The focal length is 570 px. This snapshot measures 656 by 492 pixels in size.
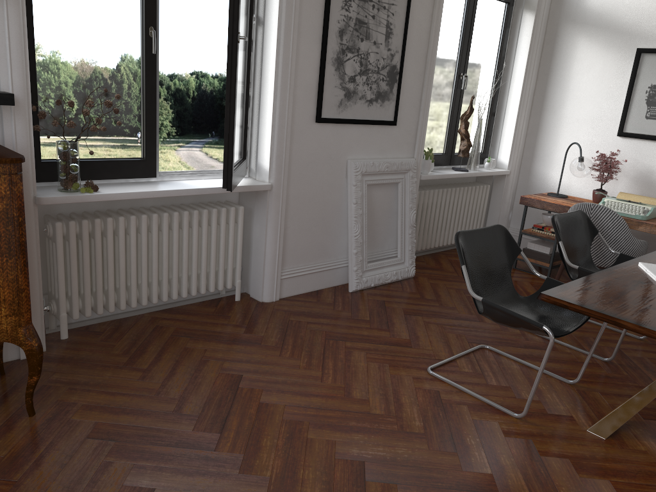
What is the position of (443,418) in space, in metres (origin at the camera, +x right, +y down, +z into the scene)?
(0.60, 0.83, 2.96)

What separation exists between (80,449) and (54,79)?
2001 mm

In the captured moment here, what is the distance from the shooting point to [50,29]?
10.1 ft

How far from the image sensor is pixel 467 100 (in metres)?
5.83

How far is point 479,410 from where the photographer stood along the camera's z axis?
3054 millimetres

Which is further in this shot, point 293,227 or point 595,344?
point 293,227

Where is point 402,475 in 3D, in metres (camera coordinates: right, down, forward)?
(0.33, 0.95, 2.48)

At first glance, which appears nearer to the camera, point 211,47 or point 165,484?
point 165,484

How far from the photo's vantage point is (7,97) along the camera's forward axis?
8.62 ft

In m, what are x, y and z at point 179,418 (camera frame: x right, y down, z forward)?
(-0.72, 0.77, 2.74)

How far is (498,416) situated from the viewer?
302 cm

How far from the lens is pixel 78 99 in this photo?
3.27m

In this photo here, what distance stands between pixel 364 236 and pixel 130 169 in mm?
1937

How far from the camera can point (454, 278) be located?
5.26m

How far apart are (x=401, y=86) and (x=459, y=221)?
189 cm

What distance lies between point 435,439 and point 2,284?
208 centimetres

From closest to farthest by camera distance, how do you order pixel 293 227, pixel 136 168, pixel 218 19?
pixel 136 168 → pixel 293 227 → pixel 218 19

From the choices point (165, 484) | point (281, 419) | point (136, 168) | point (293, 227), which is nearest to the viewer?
point (165, 484)

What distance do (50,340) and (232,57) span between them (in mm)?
1981

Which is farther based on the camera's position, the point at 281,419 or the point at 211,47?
the point at 211,47

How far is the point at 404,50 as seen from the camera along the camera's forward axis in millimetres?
4550

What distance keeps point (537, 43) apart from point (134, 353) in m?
4.99

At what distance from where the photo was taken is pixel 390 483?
242 centimetres
